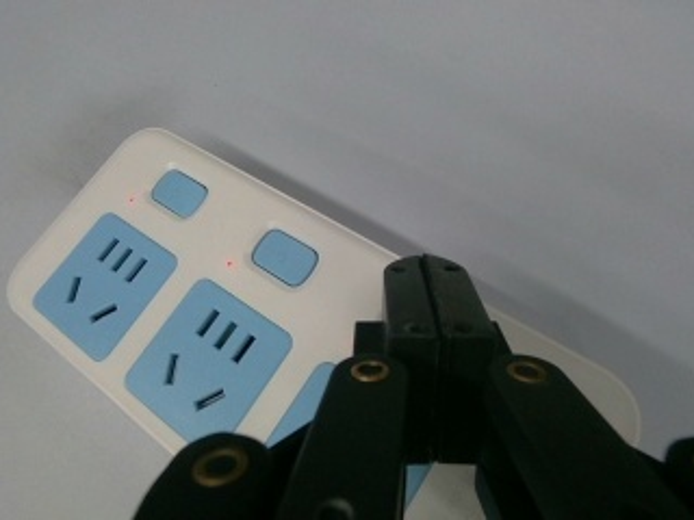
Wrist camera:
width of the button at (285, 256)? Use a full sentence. The breadth of the button at (285, 256) is about 0.4 in.
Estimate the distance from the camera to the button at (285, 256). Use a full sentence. From where the picture was taken, the button at (285, 256) is about 4.9 in away.
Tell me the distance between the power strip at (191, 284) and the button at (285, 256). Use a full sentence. The distance from the power strip at (191, 284) to the button at (285, 256) is 1.0 in.
